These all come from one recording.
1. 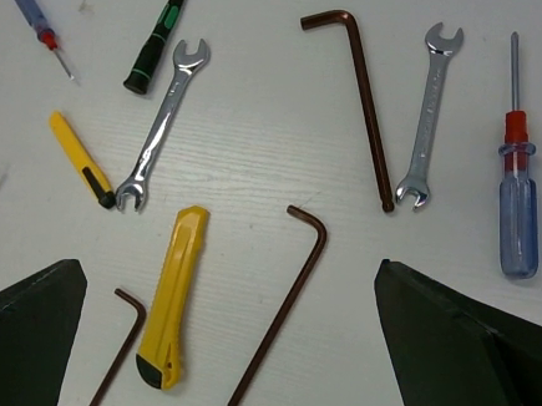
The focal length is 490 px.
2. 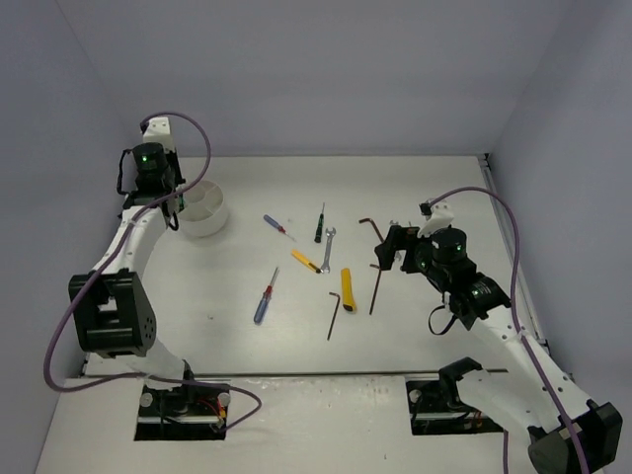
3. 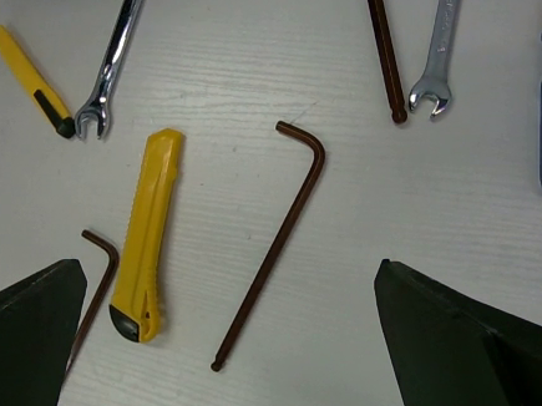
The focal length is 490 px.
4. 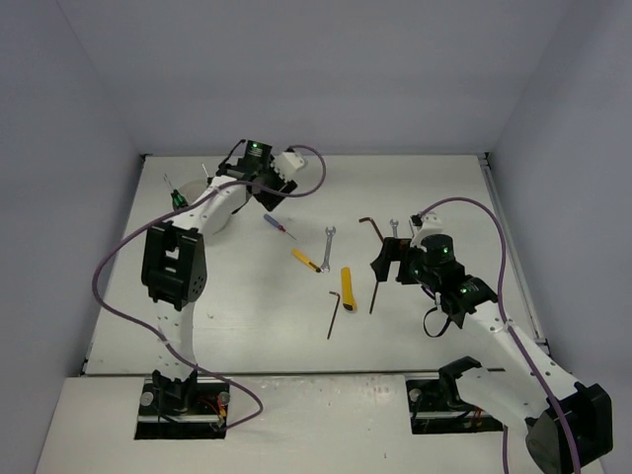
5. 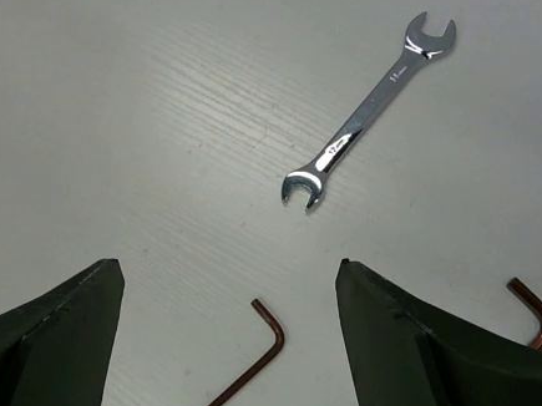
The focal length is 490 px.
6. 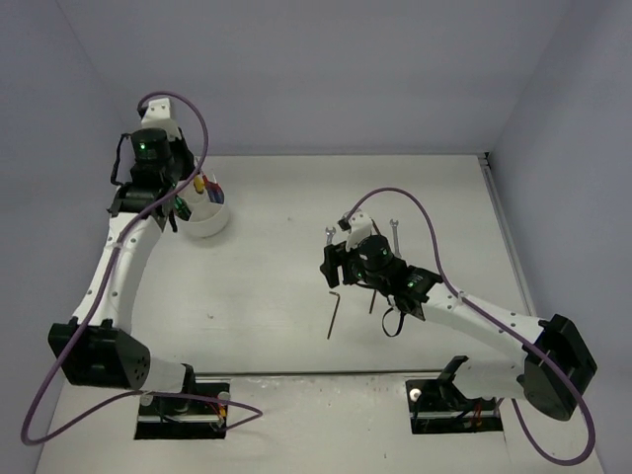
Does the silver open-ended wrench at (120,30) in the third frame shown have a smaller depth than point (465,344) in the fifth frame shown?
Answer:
no
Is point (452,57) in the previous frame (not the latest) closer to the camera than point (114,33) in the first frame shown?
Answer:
yes
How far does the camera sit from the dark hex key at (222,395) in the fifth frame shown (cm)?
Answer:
27.4 cm
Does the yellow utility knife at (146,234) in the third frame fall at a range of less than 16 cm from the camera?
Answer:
no
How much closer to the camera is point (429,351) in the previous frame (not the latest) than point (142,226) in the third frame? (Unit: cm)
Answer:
20.2 cm
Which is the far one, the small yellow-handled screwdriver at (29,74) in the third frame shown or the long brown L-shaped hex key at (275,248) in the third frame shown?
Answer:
the small yellow-handled screwdriver
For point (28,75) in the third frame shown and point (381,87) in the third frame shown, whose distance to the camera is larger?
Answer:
point (28,75) in the third frame shown
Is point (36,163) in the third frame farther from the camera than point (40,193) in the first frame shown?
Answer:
no
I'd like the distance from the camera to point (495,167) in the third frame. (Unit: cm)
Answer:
25.5 cm
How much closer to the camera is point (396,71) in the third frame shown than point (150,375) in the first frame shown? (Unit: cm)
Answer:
5.5 cm
